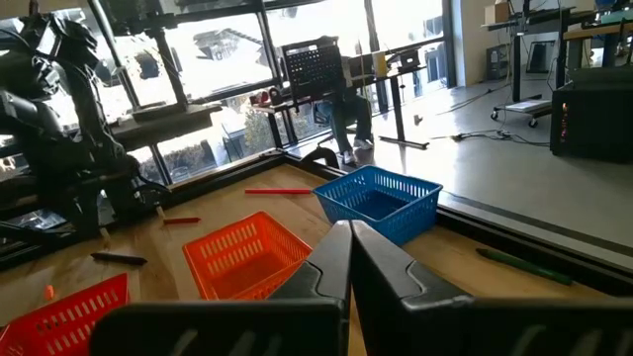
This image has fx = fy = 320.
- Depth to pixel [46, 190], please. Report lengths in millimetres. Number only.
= 427
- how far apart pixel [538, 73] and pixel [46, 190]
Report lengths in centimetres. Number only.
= 539.4
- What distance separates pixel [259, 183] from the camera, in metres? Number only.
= 0.726
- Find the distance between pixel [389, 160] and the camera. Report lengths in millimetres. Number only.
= 3066
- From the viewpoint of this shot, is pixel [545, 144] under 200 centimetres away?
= Nope
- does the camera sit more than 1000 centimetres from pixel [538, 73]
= Nope
